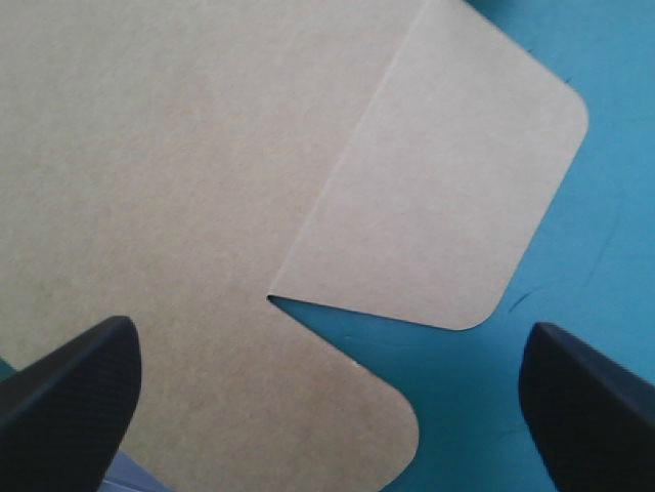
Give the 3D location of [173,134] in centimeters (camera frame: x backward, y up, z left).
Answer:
(-27.3, 4.7, 8.2)

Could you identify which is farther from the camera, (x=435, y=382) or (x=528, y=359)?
(x=435, y=382)

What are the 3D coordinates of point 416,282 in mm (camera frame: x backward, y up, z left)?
(-235, -28, -42)

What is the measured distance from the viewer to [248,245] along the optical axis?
254mm

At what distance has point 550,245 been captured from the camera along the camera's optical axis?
0.23 metres

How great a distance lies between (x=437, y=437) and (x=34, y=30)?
31.5 cm

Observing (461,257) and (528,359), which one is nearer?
(528,359)

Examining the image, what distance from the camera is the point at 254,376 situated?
24.3 centimetres

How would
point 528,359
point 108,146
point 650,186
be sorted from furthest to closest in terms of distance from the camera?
1. point 108,146
2. point 650,186
3. point 528,359

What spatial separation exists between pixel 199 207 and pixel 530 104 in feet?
0.56

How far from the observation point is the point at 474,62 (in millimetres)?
247

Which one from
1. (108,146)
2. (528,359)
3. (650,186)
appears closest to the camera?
(528,359)

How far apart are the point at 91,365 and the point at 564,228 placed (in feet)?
0.66

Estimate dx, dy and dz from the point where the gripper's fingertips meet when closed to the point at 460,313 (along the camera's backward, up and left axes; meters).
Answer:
(-0.107, -0.009, -0.059)

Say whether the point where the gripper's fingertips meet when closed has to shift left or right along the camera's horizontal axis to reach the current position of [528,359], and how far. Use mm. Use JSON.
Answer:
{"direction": "right", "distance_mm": 46}

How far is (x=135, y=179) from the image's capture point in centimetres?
27.3

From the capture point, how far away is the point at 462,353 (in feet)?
0.74

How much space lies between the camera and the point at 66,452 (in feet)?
0.30

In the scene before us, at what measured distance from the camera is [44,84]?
0.29 metres

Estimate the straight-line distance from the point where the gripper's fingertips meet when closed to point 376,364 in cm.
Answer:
11.7

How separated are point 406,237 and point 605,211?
0.285 feet

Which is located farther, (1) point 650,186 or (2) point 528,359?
(1) point 650,186

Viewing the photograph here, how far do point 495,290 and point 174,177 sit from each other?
171 millimetres

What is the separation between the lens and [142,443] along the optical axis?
248 millimetres

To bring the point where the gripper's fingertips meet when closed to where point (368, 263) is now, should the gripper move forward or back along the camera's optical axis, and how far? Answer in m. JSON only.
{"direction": "forward", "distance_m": 0.119}

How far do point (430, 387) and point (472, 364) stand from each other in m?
0.02

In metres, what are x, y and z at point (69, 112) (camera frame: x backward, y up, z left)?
(-0.288, 0.062, 0.145)
